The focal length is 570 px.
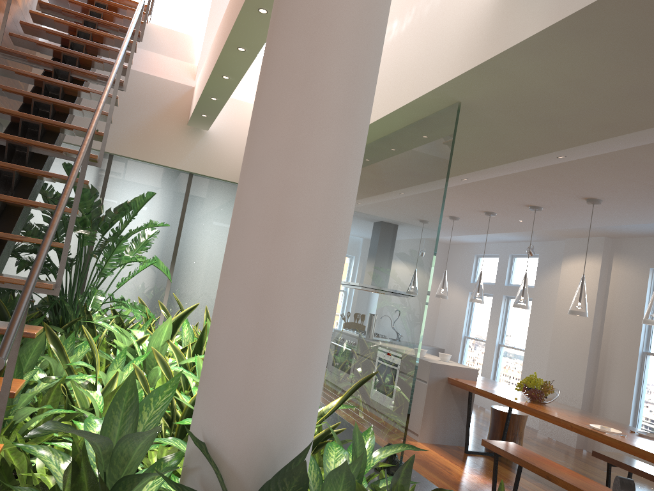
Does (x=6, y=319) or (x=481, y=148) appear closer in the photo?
(x=481, y=148)

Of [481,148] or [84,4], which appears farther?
[84,4]

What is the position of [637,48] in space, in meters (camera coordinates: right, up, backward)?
(0.98, 0.62, -1.78)

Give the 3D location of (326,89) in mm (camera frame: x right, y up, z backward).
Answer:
(-2, 394, -1434)

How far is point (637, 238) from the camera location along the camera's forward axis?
6996 mm

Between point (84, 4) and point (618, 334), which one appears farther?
point (618, 334)

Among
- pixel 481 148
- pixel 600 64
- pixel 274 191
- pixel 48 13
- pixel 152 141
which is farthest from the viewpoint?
pixel 152 141

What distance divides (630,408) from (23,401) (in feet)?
21.5

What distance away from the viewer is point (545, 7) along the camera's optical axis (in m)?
1.78

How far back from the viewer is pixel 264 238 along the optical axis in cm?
141

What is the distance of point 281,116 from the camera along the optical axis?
1438mm

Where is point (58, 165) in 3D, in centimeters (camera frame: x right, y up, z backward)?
(-246, 74, -520)

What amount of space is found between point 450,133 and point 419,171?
272mm

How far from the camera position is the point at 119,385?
2.55 meters

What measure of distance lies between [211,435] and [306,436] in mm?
240

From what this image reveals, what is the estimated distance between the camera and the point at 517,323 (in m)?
8.93

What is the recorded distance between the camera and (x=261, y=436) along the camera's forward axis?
1.36 m

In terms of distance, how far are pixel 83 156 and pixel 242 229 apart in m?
1.03

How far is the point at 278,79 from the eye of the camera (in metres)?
1.46

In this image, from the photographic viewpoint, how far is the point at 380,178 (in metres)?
3.11

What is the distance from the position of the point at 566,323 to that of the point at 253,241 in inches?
283

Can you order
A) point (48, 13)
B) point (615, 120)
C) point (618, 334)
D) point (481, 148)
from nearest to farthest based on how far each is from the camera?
point (615, 120) → point (481, 148) → point (48, 13) → point (618, 334)

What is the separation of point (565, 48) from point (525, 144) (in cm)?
106
